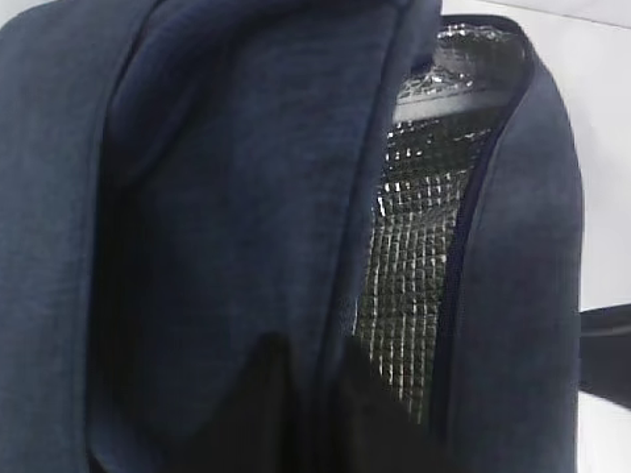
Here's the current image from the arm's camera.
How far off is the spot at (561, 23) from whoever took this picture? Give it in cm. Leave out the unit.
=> 40.6
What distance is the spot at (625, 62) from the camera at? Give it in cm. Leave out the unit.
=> 43.3
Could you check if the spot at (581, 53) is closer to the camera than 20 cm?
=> No.
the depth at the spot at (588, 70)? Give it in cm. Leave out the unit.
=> 41.6
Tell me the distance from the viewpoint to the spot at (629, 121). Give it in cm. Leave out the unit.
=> 43.6
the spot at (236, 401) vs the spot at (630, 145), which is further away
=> spot at (630, 145)
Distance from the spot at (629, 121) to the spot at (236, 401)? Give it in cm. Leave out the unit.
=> 42.7
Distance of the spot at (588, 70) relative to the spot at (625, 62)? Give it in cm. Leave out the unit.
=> 3.6
